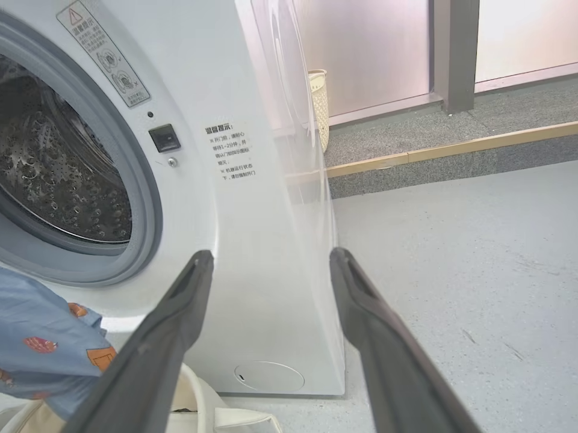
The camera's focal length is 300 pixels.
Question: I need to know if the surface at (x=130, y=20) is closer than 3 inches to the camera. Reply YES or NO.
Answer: NO

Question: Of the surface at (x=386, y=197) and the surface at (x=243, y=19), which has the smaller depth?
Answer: surface at (x=243, y=19)

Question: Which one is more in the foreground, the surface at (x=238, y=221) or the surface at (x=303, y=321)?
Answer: surface at (x=238, y=221)

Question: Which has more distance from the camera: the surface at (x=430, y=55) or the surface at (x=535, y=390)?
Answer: surface at (x=430, y=55)

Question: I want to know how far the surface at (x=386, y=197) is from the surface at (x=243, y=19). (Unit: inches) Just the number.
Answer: 32.7

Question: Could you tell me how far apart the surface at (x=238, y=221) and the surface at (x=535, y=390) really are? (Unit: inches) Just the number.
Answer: 20.6

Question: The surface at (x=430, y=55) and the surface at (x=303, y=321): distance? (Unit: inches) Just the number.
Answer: 42.3

